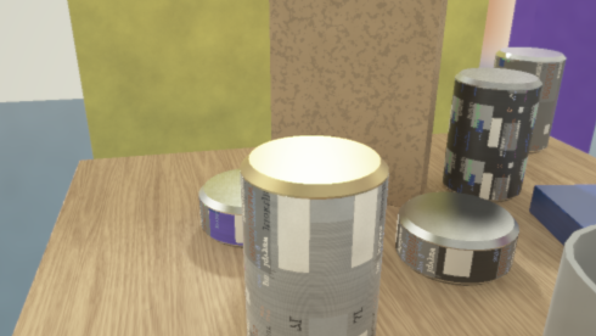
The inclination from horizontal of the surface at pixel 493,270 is 90 deg.
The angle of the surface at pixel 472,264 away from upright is 0 deg.
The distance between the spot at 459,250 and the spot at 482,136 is 14.8 centimeters.
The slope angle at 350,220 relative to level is 90 deg.
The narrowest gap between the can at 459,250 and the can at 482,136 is 5.9 centimeters.
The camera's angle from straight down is 68 deg.
